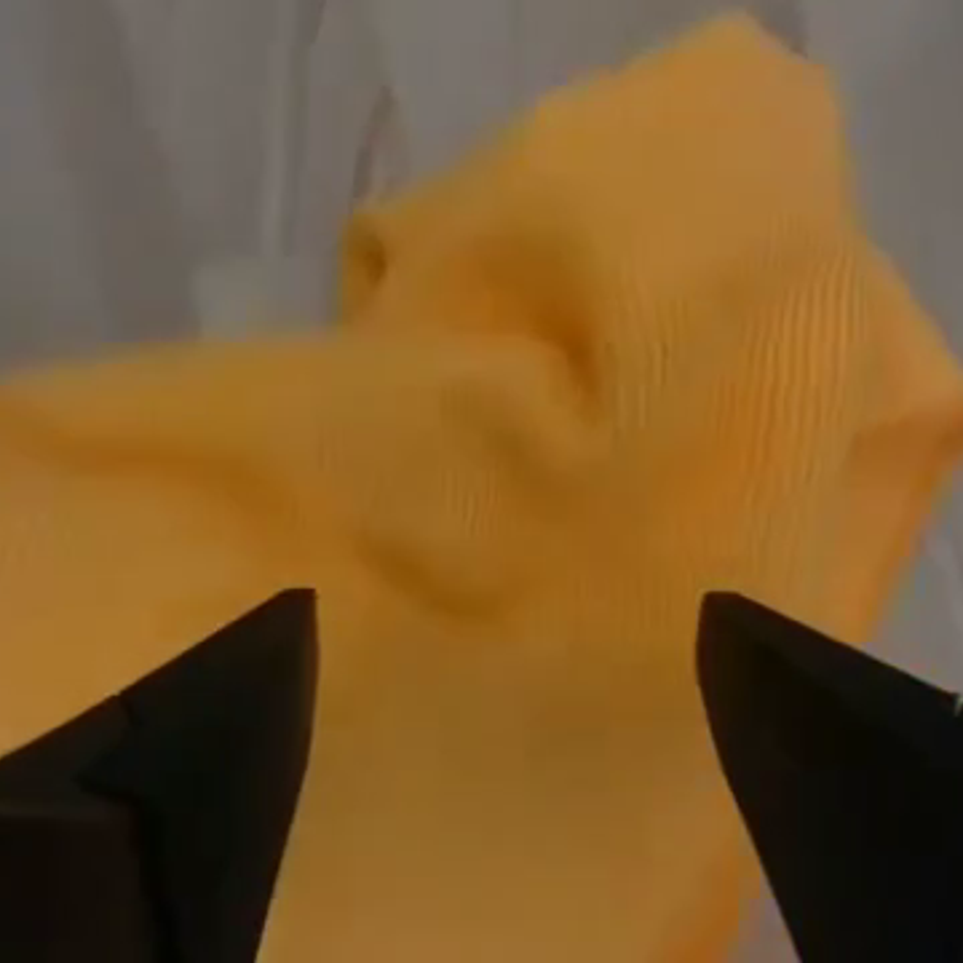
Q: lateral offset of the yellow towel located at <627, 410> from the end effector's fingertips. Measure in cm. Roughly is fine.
Right by 2 cm
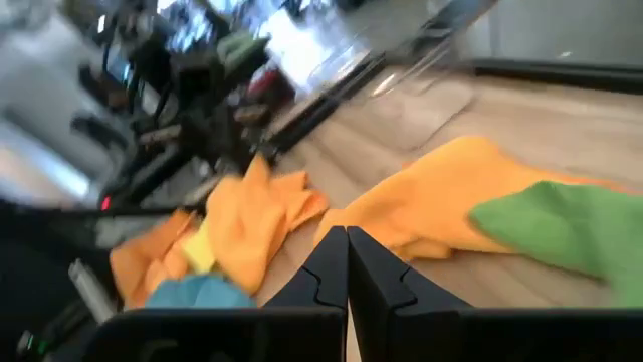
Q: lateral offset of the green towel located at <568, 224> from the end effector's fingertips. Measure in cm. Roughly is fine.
Right by 19 cm
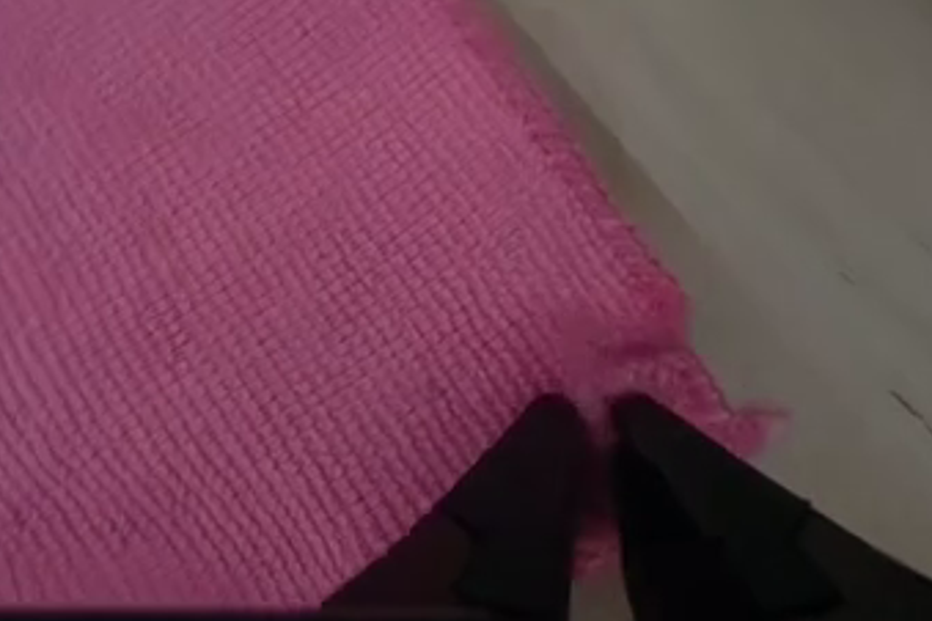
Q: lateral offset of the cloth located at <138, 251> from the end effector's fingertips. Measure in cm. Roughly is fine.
Left by 6 cm
